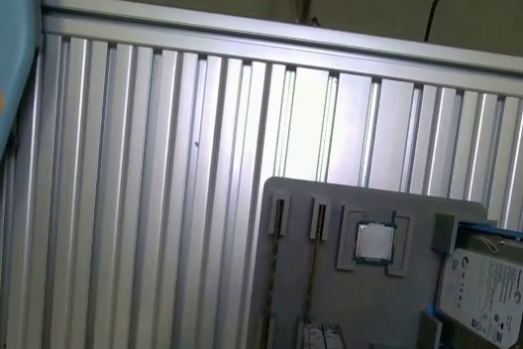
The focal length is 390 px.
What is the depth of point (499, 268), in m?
0.275
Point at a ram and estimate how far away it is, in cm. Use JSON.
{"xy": [312, 272], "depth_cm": 35.7}
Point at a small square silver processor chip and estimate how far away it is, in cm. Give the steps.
Location: (376, 242)
Edges: (371, 261), (377, 222)
Size in the image = √((377 - 371)² + (261 - 222)²) = 39 px
Real size ≈ 3.6 cm
Depth = focal length · real size / size in the image = 390 · 3.6 / 39 = 36.0 cm
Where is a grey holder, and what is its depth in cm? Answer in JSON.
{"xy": [371, 294], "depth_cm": 36.5}
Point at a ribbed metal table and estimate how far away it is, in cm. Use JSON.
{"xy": [155, 184], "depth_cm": 35.5}
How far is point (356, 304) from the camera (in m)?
0.365
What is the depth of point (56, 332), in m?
0.363
